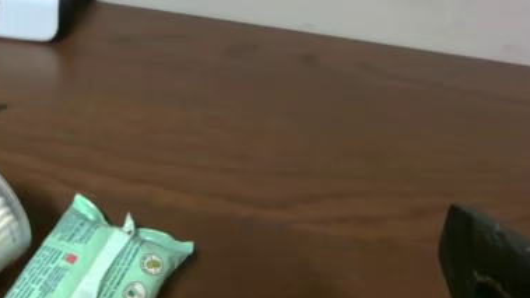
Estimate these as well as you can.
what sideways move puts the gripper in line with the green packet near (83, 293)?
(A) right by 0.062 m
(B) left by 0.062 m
B
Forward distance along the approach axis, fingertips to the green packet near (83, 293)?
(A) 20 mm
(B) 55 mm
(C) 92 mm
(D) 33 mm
C
